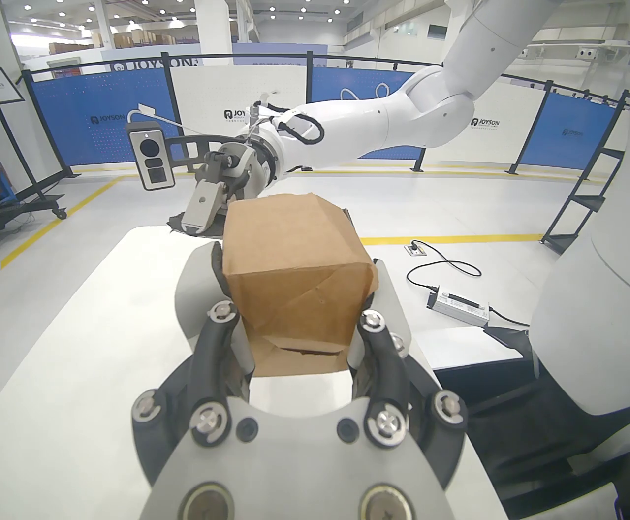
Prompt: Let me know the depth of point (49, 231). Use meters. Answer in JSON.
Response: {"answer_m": 1.739}

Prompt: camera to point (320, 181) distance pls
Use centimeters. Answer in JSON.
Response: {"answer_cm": 272.0}

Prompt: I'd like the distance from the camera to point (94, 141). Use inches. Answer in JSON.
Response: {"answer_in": 99.5}

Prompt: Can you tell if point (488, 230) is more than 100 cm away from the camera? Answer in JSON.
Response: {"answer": true}

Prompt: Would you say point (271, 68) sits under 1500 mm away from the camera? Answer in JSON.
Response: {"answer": false}

